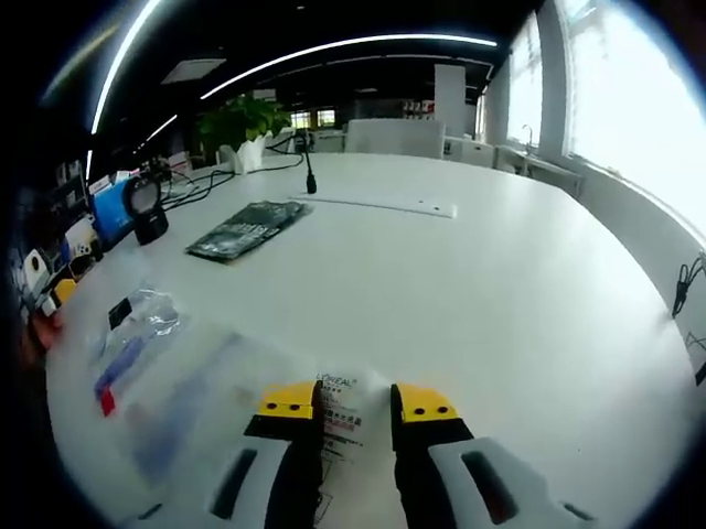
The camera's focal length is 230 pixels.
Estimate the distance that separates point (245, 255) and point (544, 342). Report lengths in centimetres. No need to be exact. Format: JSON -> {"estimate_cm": 31}
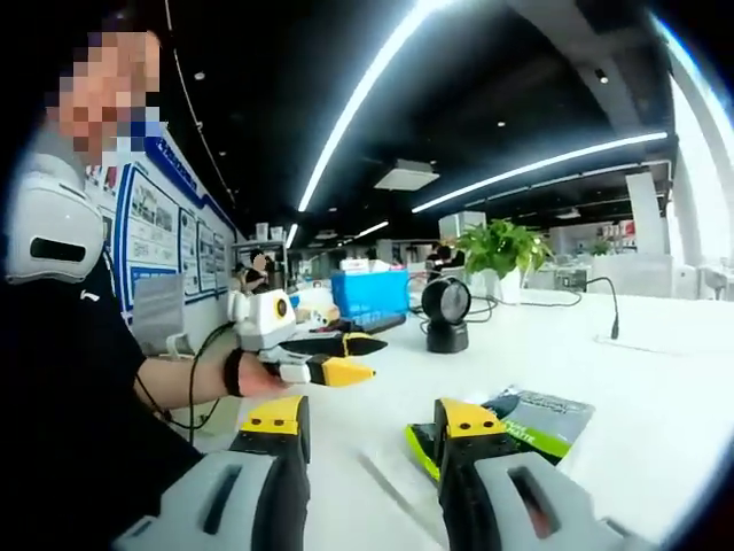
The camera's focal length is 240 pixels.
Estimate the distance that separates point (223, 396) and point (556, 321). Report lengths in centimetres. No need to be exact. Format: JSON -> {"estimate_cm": 70}
